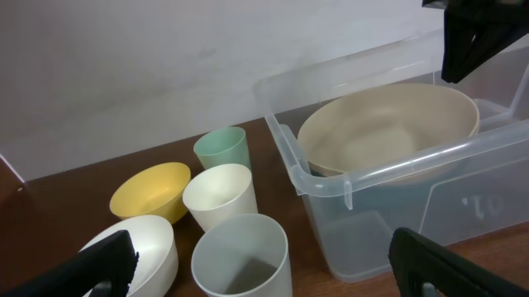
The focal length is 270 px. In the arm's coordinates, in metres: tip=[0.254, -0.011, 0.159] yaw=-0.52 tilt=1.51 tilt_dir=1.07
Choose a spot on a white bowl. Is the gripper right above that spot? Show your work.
White bowl: pixel (150, 228)
Where the gripper would land: below the image
Gap right in the image ~ -0.175 m
Gap up in the image ~ 0.169 m
Image right, in the arm's axes = (cos(yaw), sin(yaw)) = (cos(-0.52), sin(-0.52)) = (0.868, -0.497)
Image up, in the arm's axes = (-sin(yaw), cos(yaw)) = (0.497, 0.868)
Move = gap right * image right + gap up * image up = -0.175 * (0.868, -0.497) + 0.169 * (0.497, 0.868) = (-0.068, 0.234) m
Target = tip + move = (0.254, -0.011) + (-0.068, 0.234) = (0.186, 0.223) m
Distance to move = sqrt((-0.068)**2 + 0.234**2) = 0.244 m
Lined up (within 0.02 m)? 0.244 >= 0.02, so no
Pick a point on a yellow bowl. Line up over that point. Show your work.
Yellow bowl: pixel (147, 195)
Where the gripper would land: below the image
Gap right in the image ~ -0.231 m
Gap up in the image ~ 0.270 m
Image right, in the arm's axes = (cos(yaw), sin(yaw)) = (cos(-0.52), sin(-0.52)) = (0.868, -0.497)
Image up, in the arm's axes = (-sin(yaw), cos(yaw)) = (0.497, 0.868)
Move = gap right * image right + gap up * image up = -0.231 * (0.868, -0.497) + 0.270 * (0.497, 0.868) = (-0.066, 0.349) m
Target = tip + move = (0.254, -0.011) + (-0.066, 0.349) = (0.188, 0.338) m
Distance to move = sqrt((-0.066)**2 + 0.349**2) = 0.355 m
Lined up already (within 0.02 m)? 0.355 >= 0.02, so no
